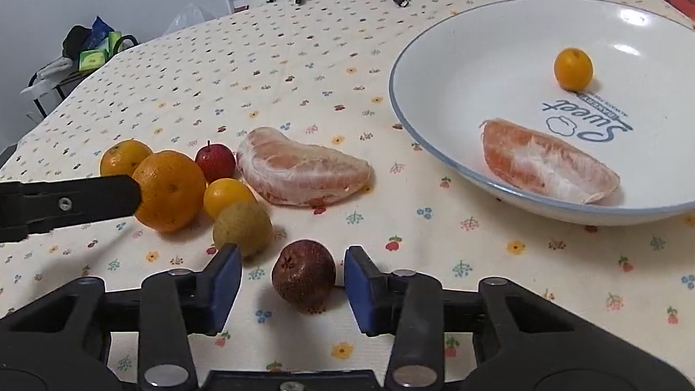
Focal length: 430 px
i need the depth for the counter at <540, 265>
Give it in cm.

around 14.1 centimeters

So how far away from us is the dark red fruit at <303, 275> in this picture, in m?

around 0.152 meters

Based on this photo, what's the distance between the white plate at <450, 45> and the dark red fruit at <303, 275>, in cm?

around 17.2 centimeters

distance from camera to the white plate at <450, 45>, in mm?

around 244 millimeters

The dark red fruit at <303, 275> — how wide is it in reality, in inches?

around 1.0 inches

